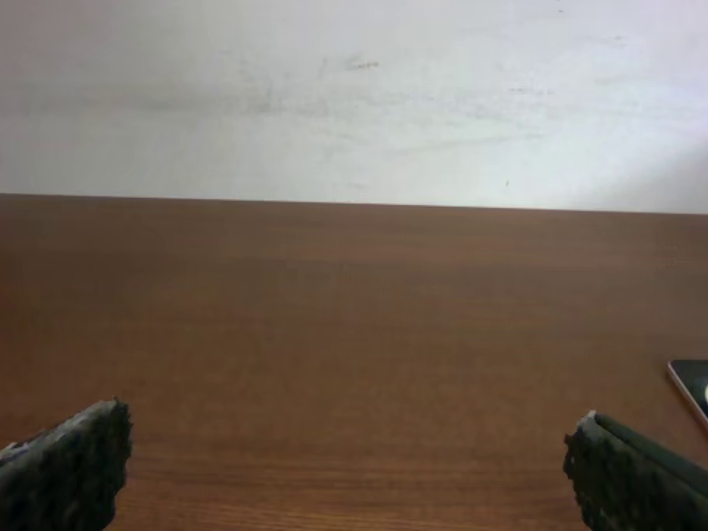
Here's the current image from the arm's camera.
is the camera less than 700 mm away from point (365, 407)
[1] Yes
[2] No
1
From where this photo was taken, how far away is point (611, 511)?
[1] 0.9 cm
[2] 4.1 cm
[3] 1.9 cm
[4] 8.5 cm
4
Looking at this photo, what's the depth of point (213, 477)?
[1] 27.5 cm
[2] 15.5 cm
1
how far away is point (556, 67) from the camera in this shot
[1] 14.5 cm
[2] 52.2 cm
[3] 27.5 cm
2
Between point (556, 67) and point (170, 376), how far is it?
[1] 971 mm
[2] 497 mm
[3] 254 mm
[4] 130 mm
2
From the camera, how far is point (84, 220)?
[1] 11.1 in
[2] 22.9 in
2
